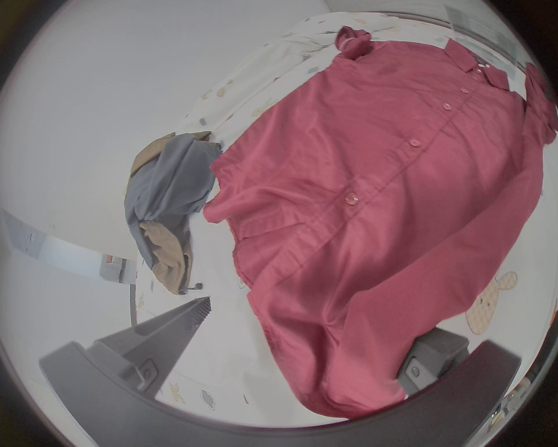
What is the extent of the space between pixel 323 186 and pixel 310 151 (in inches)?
2.49

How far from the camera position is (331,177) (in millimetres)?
162

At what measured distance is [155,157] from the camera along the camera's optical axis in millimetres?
308

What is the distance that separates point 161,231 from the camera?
26.8 centimetres

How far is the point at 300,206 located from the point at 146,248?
38.6cm

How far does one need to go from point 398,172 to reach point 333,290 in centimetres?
13.4

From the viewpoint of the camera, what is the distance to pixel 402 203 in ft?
0.38

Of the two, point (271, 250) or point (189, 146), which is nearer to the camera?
point (271, 250)

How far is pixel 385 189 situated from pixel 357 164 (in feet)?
0.14

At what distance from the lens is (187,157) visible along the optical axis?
27.7 centimetres

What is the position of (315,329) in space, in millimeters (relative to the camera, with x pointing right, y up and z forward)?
(34, -100, 123)

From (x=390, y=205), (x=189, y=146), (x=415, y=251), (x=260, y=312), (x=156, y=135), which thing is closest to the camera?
(x=415, y=251)

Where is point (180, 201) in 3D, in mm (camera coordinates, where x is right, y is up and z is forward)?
(-212, 47, 288)

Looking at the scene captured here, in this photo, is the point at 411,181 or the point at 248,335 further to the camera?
the point at 248,335

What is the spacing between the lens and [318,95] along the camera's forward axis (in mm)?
205

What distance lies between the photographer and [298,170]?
19.4 cm

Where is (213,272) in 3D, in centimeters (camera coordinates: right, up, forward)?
(-11.0, -8.0, 23.2)

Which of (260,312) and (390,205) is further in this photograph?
(260,312)

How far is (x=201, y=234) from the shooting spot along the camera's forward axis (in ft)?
0.95

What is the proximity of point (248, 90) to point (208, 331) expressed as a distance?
2.180ft

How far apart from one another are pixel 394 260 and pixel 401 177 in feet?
0.27

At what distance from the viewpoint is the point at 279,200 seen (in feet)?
0.55

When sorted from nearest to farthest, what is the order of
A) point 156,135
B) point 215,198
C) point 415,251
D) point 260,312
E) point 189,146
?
point 415,251 → point 260,312 → point 215,198 → point 189,146 → point 156,135
